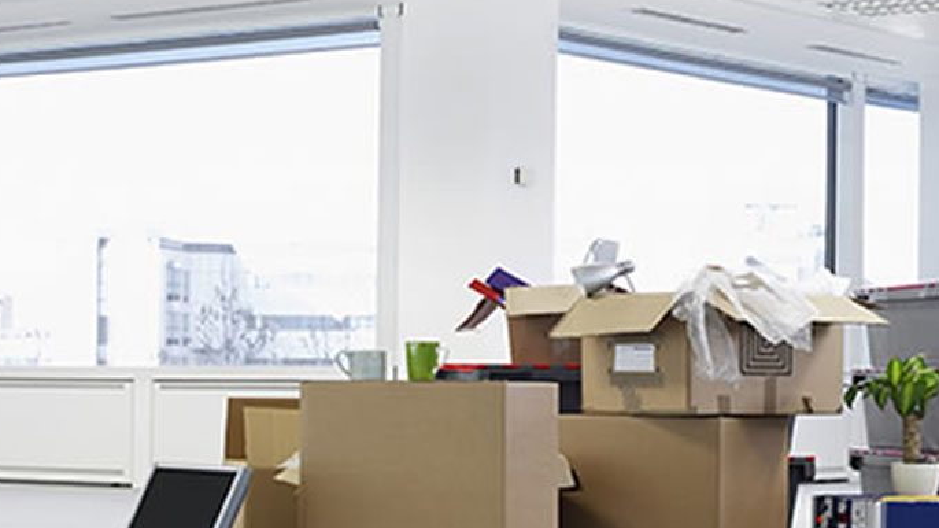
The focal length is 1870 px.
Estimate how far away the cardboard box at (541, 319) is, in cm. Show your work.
Edges: (542, 284), (542, 366)
Actual size ≈ 25.6 cm
Apparent size = 366 - 284 = 82 px
Distance = focal length · actual size / apparent size = 1870 · 25.6 / 82 = 583.8 cm
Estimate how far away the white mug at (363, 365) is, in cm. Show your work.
Edges: (333, 361), (386, 361)
Actual size ≈ 12.7 cm
Apparent size = 386 - 333 = 53 px
Distance = focal length · actual size / apparent size = 1870 · 12.7 / 53 = 448.1 cm
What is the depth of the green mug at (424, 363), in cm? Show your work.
Edges: (421, 340), (421, 381)
Actual size ≈ 10.0 cm
Apparent size = 381 - 340 = 41 px
Distance = focal length · actual size / apparent size = 1870 · 10.0 / 41 = 456.1 cm
